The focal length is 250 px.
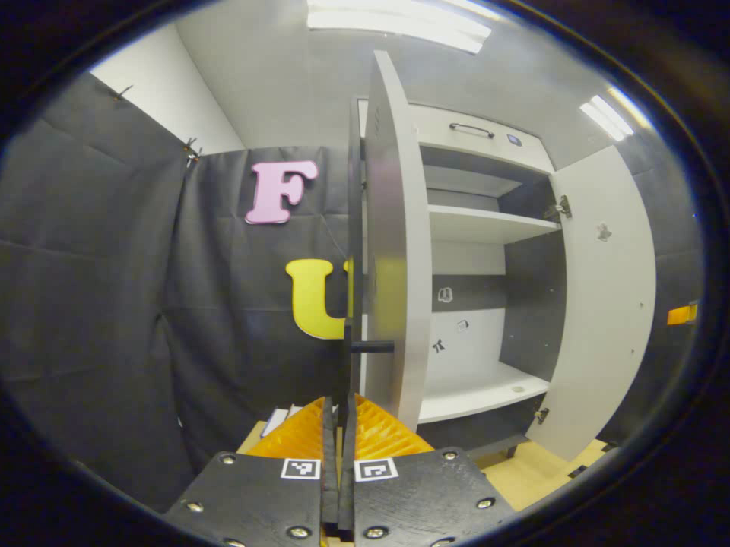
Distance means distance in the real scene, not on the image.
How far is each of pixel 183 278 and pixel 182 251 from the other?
92 mm

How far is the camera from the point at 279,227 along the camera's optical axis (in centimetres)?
59.7

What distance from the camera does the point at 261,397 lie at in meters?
0.562

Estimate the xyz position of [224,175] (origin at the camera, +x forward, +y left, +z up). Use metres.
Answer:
(0.590, 0.413, 0.340)

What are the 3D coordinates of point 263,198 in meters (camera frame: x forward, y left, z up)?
(0.596, 0.273, 0.236)

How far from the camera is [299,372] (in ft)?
1.902

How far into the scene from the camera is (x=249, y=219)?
1.937 ft

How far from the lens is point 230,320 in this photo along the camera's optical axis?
0.561m

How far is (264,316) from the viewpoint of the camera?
22.67 inches

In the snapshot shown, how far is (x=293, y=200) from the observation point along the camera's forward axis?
23.96 inches

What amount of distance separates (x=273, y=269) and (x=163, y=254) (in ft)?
1.267

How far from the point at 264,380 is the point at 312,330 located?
22.2 cm

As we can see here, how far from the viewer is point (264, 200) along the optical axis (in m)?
0.596

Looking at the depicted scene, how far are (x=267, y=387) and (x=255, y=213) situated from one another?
0.552m

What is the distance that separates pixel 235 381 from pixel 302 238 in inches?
19.68

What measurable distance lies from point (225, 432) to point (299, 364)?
1.420 ft

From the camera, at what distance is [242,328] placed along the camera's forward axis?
56.5 cm

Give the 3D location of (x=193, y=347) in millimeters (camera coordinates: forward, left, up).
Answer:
(541, 485, -245)
